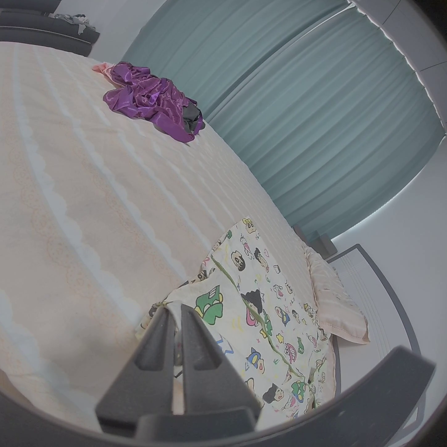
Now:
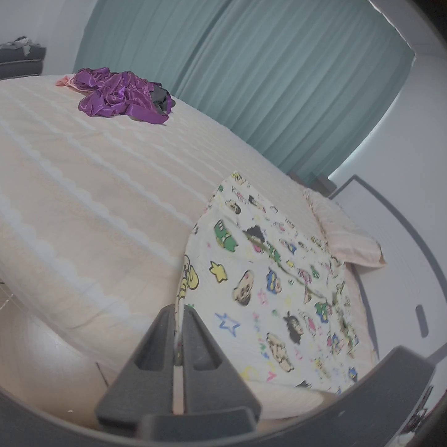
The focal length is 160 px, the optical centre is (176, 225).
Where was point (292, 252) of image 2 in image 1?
[284, 323]
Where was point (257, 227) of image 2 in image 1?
[257, 291]
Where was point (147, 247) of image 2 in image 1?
[117, 304]
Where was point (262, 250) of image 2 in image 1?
[257, 322]
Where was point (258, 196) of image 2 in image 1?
[265, 251]
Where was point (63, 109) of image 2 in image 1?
[86, 94]
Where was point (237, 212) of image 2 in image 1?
[240, 268]
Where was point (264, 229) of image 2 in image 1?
[263, 293]
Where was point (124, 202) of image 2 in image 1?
[107, 229]
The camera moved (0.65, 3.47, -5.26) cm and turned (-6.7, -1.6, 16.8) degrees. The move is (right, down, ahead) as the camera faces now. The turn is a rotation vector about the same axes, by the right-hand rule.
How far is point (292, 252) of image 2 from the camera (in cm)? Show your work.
Match in image 1: (284, 323)
Lens distortion: too large to triangulate
Depth by eye ≈ 30.4 cm
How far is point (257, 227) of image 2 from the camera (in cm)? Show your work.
Match in image 1: (257, 291)
Lens distortion: too large to triangulate
Depth by eye ≈ 28.7 cm
